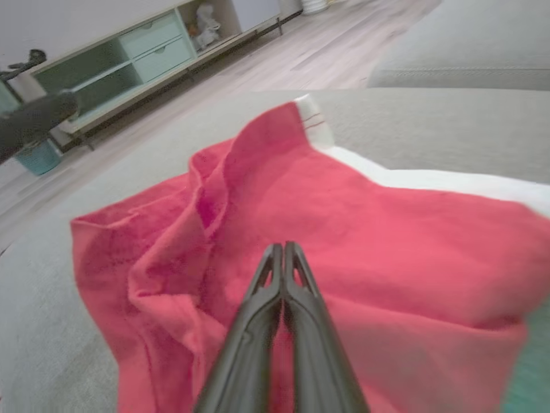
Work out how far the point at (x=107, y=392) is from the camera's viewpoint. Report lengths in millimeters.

152

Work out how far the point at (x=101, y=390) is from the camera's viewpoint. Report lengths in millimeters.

155

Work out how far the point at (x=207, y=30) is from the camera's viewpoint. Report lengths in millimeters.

2334

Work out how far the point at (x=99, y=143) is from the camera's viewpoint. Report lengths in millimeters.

1942

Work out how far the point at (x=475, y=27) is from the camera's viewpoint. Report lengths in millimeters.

436

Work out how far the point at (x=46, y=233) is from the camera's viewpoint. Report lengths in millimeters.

333

